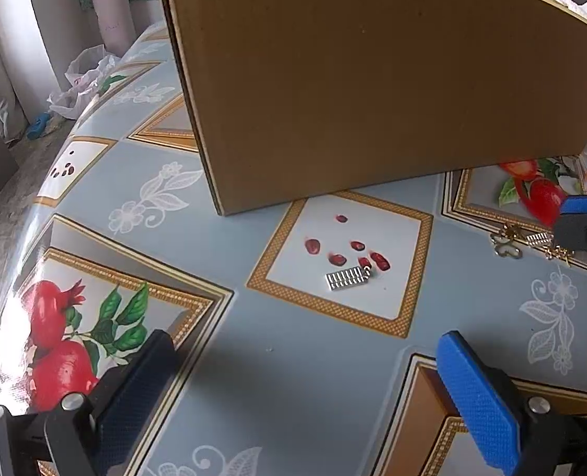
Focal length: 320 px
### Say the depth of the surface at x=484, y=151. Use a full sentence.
The z-distance from the camera to the surface at x=484, y=151 is 15.5 cm.

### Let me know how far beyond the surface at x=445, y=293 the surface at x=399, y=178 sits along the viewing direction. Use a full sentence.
The extra depth of the surface at x=399, y=178 over the surface at x=445, y=293 is 3.7 cm.

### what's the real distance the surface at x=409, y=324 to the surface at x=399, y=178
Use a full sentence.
Between the surface at x=409, y=324 and the surface at x=399, y=178, the distance is 7.8 cm.

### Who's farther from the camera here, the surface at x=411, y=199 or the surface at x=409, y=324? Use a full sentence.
Of the surface at x=411, y=199 and the surface at x=409, y=324, the more remote from the camera is the surface at x=411, y=199.

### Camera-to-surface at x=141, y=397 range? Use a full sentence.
In this image, the depth of the surface at x=141, y=397 is roughly 7.7 cm.

